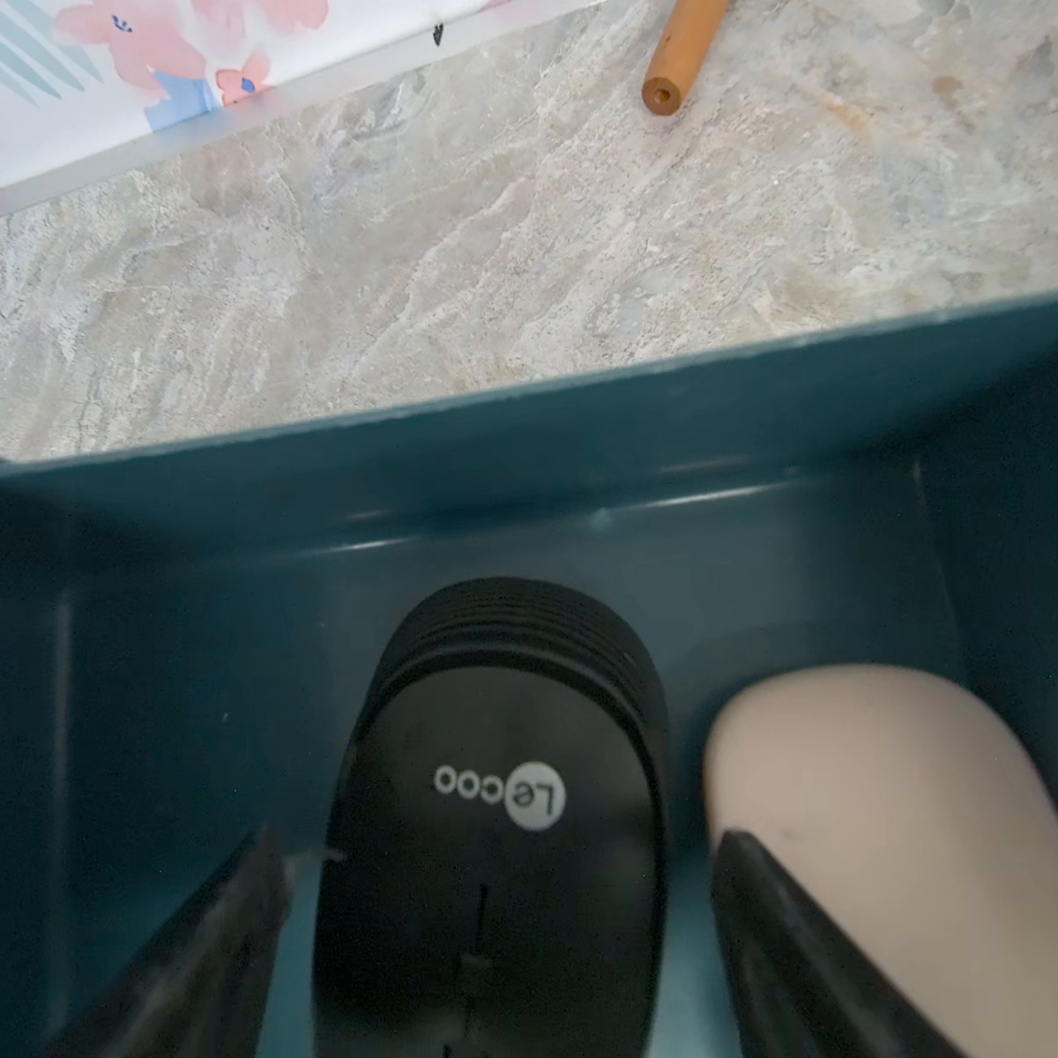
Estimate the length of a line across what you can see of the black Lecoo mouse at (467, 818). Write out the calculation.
Physical span ≈ 5.6 cm
Edges: (331, 818), (666, 818)
Span in the image = 666 - 331 = 335 px
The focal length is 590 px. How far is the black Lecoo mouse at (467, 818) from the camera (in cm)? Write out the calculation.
Distance from the camera = focal length · physical span / span in the image = 590 · 5.6 / 335 = 9.9 cm
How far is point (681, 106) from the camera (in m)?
0.305
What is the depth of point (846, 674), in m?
0.115
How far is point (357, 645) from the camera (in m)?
0.131
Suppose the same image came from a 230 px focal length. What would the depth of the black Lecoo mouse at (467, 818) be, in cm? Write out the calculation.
Distance from the camera = focal length · physical span / span in the image = 230 · 5.6 / 335 = 3.8 cm
